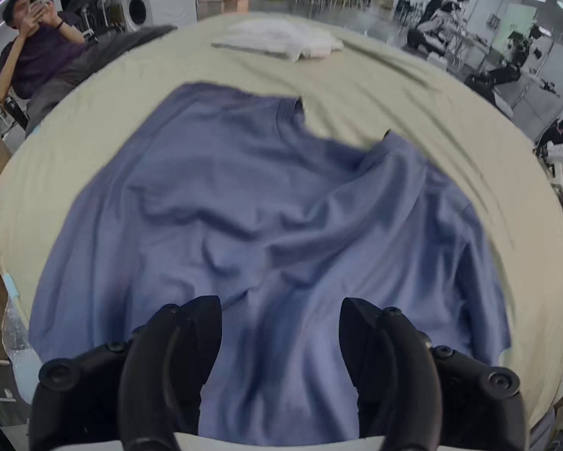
Pixel (233, 136) has a depth from the camera of 21.7cm.
The image puts pixel (286, 172) at a depth of 20.1cm.
Between pixel (101, 193) and pixel (137, 132), the one that comes first in depth is pixel (101, 193).
From pixel (156, 199) to pixel (286, 172) it is 12.8cm.
Looking through the camera, pixel (232, 226) is about 17.3cm away.
Pixel (101, 193) and pixel (137, 132) are 9.1cm apart.
The range from the camera to pixel (308, 382) is 12.7cm.
The camera is separated from pixel (156, 199) by 17.6cm.
